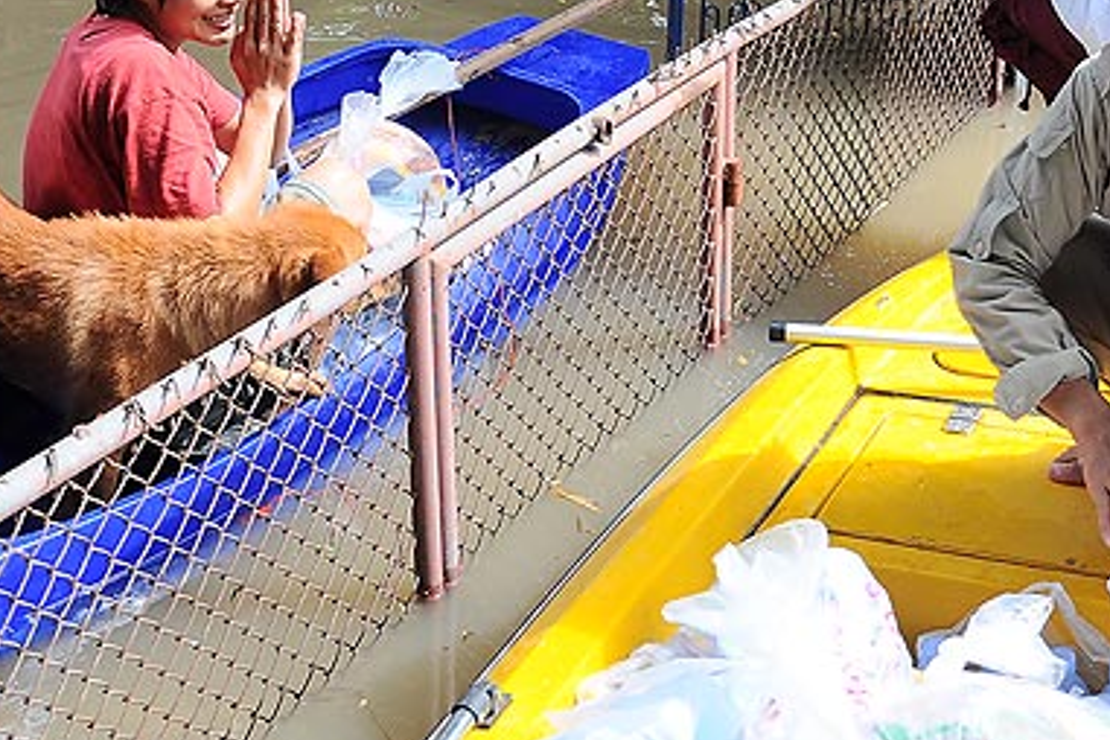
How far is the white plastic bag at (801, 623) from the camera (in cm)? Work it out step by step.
Opposite edges: (727, 545), (896, 690)
Physical size ≈ 29.2 cm
Size in pixels = √((896 - 727)² + (690 - 545)²) = 223 px
Focal length ≈ 1870 px
Distance from the camera = focal length · physical size / size in pixels = 1870 · 29.2 / 223 = 244.9 cm
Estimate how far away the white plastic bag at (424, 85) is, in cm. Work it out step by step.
Opposite edges: (378, 81), (462, 81)
Physical size ≈ 22.9 cm
Size in pixels = 462 - 378 = 84 px
Distance from the camera = focal length · physical size / size in pixels = 1870 · 22.9 / 84 = 509.8 cm
